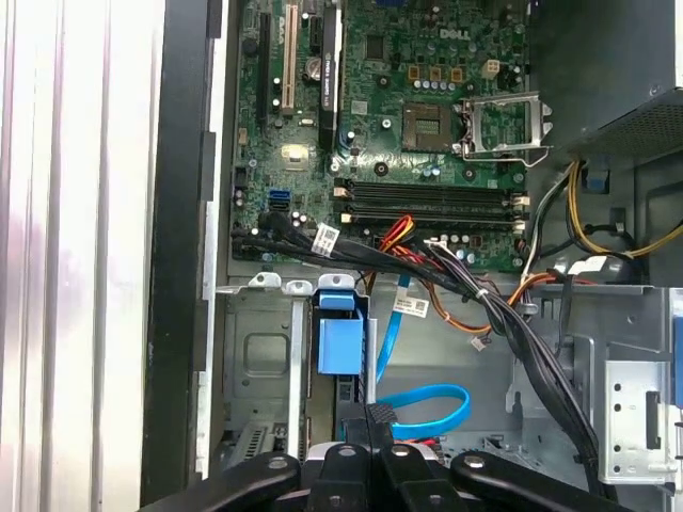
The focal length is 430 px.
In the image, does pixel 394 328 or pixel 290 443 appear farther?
pixel 394 328

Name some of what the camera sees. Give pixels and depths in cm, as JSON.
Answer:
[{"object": "motherboard", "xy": [406, 118], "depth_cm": 35.3}]

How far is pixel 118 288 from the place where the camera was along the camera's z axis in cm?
35.2

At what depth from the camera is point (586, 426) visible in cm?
23.8

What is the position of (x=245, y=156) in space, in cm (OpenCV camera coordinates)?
(-7.5, -8.5, 34.3)

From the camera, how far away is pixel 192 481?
0.606 ft

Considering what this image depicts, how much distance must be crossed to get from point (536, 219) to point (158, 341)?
1.008 feet

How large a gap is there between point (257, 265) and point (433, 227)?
0.481ft

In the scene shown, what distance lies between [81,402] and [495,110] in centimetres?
42.5

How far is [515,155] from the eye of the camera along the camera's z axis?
0.354 meters

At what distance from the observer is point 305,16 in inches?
13.62

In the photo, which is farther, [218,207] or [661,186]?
[661,186]

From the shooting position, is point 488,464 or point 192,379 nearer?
point 488,464

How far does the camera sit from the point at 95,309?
349 millimetres

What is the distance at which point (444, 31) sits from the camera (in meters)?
0.361

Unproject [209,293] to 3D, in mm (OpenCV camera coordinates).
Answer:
(-58, 15, 190)

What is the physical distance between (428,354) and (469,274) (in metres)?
0.103

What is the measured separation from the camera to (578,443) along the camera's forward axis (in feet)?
0.773
